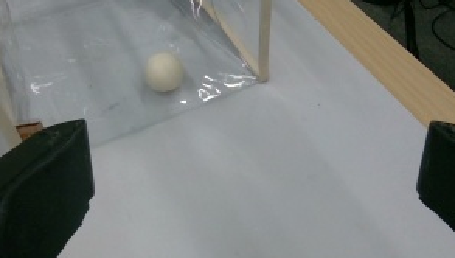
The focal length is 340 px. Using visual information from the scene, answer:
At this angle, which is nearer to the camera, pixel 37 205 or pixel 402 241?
pixel 37 205

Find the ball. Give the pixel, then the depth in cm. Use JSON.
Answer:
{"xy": [162, 70], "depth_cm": 33.9}

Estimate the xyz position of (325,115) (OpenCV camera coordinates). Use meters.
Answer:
(0.100, -0.014, 0.347)

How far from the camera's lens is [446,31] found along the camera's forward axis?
1.416m

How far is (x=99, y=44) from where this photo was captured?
1.242 ft

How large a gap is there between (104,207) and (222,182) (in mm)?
100

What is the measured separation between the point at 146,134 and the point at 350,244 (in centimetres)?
20.1

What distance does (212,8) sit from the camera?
0.423 metres

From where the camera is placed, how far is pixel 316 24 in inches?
16.85

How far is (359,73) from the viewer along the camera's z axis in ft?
1.257

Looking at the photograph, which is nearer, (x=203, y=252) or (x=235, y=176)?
(x=203, y=252)

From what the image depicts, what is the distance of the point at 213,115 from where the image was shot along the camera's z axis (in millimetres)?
337

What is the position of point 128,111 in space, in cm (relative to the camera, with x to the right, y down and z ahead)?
(-9.8, -1.8, 33.3)

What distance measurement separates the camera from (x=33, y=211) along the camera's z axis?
0.209 ft

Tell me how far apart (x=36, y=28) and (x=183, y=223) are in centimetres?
29.0

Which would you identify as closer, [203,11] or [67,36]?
[67,36]

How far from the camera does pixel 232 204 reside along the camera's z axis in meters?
0.289

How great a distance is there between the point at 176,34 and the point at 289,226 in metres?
0.250
